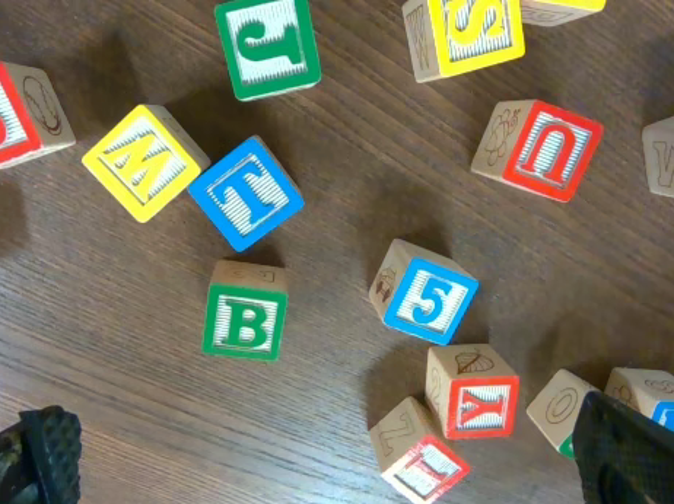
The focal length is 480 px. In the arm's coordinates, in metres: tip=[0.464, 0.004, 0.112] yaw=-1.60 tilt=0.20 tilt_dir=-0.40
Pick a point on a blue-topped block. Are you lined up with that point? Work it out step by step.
Blue-topped block: at (245, 194)
Spot straight below the gripper: (292, 276)
Error right in the image ≈ -0.017 m
Error up in the image ≈ 0.037 m
Image right, in the arm's axes = (cos(yaw), sin(yaw)) = (cos(-1.60), sin(-1.60)) = (-0.029, -1.000)
Image up, in the arm's axes = (-sin(yaw), cos(yaw)) = (1.000, -0.029)
Move = error right × image right + error up × image up = -0.017 × (-0.029, -1.000) + 0.037 × (1.000, -0.029) = (0.037, 0.016) m
Target = tip + move = (0.464, 0.004) + (0.037, 0.016) = (0.501, 0.020) m
Distance to move = √(0.037² + 0.016²) = 0.040 m
Lined up (within 0.02 m)? 0.040 ≥ 0.02, so no
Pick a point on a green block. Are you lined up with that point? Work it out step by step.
Green block: at (264, 26)
Spot straight below the gripper: (292, 276)
Error right in the image ≈ -0.009 m
Error up in the image ≈ 0.091 m
Image right, in the arm's axes = (cos(yaw), sin(yaw)) = (cos(-1.60), sin(-1.60)) = (-0.029, -1.000)
Image up, in the arm's axes = (-sin(yaw), cos(yaw)) = (1.000, -0.029)
Move = error right × image right + error up × image up = -0.009 × (-0.029, -1.000) + 0.091 × (1.000, -0.029) = (0.091, 0.006) m
Target = tip + move = (0.464, 0.004) + (0.091, 0.006) = (0.555, 0.010) m
Distance to move = √(0.091² + 0.006²) = 0.091 m
Lined up (within 0.02 m)? 0.091 ≥ 0.02, so no
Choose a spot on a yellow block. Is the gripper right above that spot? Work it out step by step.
Yellow block: at (145, 160)
Spot straight below the gripper: (292, 276)
Error right in the image ≈ -0.050 m
Error up in the image ≈ 0.049 m
Image right, in the arm's axes = (cos(yaw), sin(yaw)) = (cos(-1.60), sin(-1.60)) = (-0.029, -1.000)
Image up, in the arm's axes = (-sin(yaw), cos(yaw)) = (1.000, -0.029)
Move = error right × image right + error up × image up = -0.050 × (-0.029, -1.000) + 0.049 × (1.000, -0.029) = (0.050, 0.049) m
Target = tip + move = (0.464, 0.004) + (0.050, 0.049) = (0.514, 0.053) m
Distance to move = √(0.050² + 0.049²) = 0.070 m
Lined up (within 0.02 m)? 0.070 ≥ 0.02, so no
